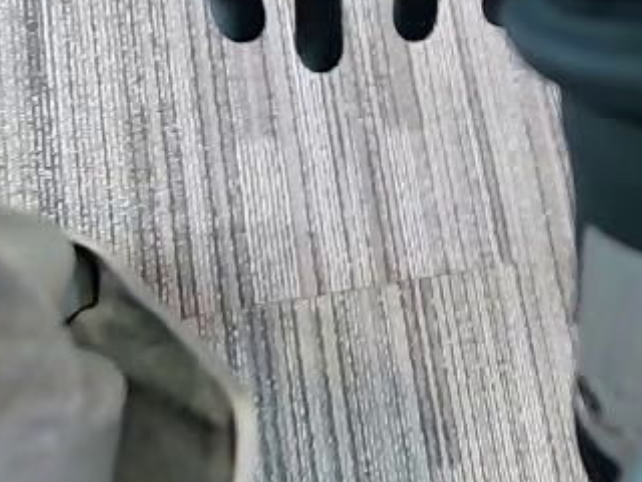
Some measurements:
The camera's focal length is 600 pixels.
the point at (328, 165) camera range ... 411 mm.
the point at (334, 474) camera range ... 389 mm.
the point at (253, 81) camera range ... 402 mm.
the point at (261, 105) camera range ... 402 mm.
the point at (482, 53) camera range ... 466 mm.
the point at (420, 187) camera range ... 430 mm.
